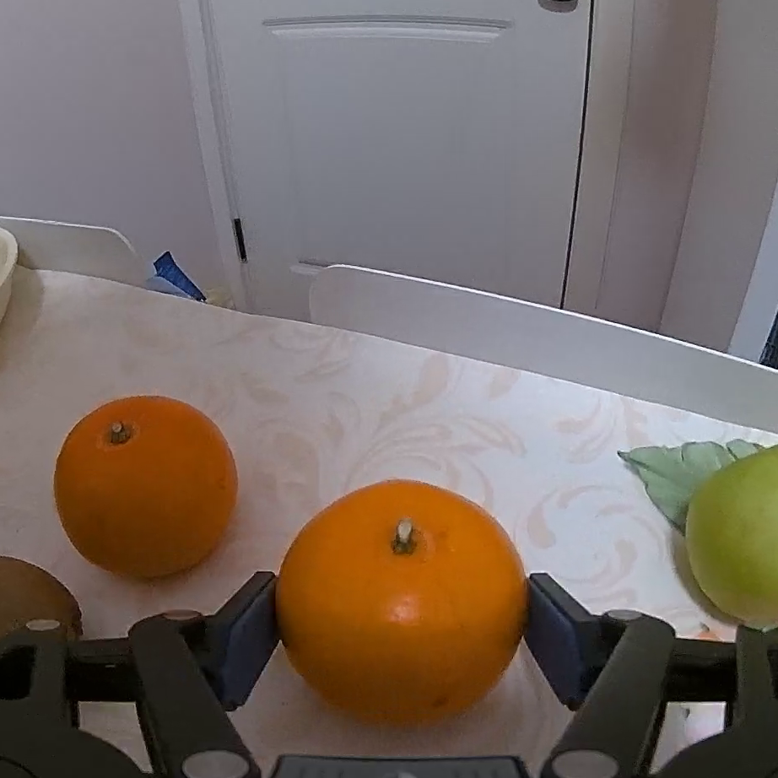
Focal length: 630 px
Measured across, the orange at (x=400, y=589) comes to 5.1 centimetres.
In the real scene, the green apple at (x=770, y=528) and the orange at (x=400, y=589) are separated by 10.1 centimetres, point to point.
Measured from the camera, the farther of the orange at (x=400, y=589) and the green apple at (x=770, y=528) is the green apple.
